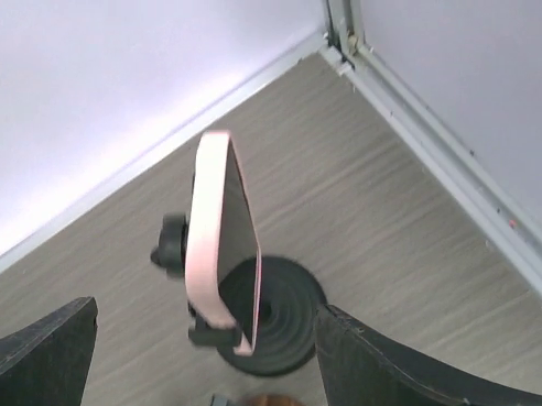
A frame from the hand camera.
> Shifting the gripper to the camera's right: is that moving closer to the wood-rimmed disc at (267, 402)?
Yes
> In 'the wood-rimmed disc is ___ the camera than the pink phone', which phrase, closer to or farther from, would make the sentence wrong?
Closer to
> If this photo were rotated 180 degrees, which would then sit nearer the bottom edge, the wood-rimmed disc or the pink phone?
The pink phone
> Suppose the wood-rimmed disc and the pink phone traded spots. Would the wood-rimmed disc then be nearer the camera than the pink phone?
Yes
